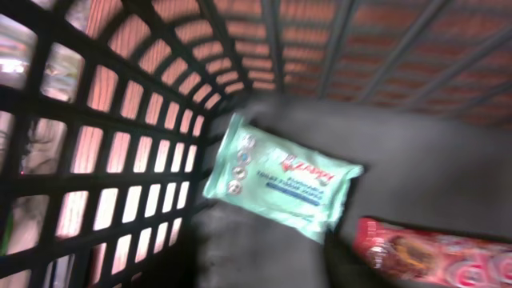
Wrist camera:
Q1. Compared with panning left, does panning the camera right carry less or more chance of the red packet at (430, 257) blocking the middle of the view?
A1. More

Q2. If this picture were rotated 90 degrees counterclockwise, which of the red packet at (430, 257) or the pale green packet at (273, 177) would be further left?
A2. The pale green packet

Q3. Which way should the red packet at (430, 257) slide to reach the nearer side edge of the photo, right or left?
A3. Right

